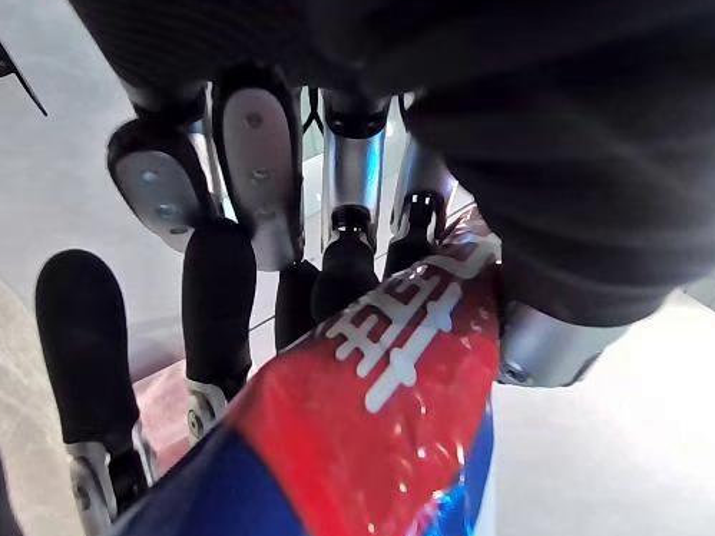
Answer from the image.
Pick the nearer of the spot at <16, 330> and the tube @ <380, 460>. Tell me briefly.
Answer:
Between the spot at <16, 330> and the tube @ <380, 460>, the lens is nearest to the tube @ <380, 460>.
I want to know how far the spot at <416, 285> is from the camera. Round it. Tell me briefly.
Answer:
The depth of the spot at <416, 285> is 9 centimetres.
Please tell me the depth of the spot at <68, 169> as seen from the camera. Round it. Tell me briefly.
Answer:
Seen from the camera, the spot at <68, 169> lies at a depth of 49 centimetres.
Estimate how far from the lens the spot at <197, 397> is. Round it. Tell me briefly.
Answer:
The distance between the lens and the spot at <197, 397> is 11 centimetres.
